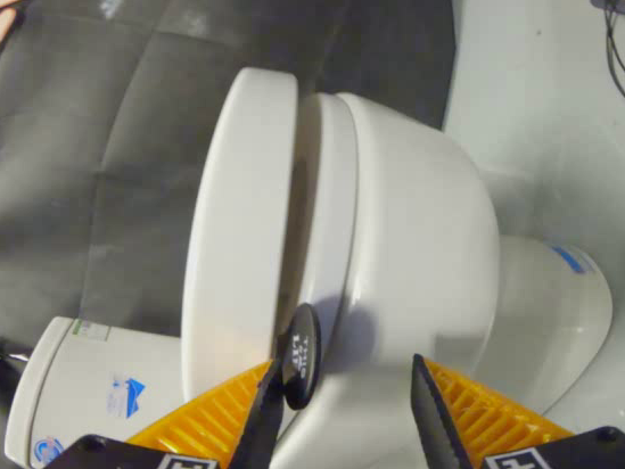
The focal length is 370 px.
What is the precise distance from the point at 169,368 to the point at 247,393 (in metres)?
0.41

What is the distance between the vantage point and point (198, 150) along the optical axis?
2.118 ft

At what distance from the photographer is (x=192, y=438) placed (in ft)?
0.29

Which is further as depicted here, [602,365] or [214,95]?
[214,95]

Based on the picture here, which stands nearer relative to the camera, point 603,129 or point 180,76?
point 603,129

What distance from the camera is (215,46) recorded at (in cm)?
58.9

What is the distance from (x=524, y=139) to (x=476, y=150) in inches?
4.58

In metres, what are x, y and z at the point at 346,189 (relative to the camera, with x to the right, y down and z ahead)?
(0.016, -0.024, 0.170)

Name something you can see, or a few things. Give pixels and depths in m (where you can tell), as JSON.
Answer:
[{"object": "seat", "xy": [323, 207], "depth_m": 0.165}, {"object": "toilet lid", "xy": [237, 236], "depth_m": 0.150}, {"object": "tank", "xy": [92, 389], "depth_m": 0.388}, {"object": "small black knob", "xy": [299, 354]}]

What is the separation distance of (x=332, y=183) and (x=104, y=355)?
1.556 feet

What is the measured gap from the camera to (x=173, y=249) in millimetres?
691

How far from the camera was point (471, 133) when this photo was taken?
612 millimetres

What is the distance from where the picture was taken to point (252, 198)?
0.507ft

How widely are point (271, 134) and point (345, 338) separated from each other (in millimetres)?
110

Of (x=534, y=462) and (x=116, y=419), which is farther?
(x=116, y=419)

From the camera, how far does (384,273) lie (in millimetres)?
158

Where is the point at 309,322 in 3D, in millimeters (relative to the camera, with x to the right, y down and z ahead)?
(-2, 38, 138)

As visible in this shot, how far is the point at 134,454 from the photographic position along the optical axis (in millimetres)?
68
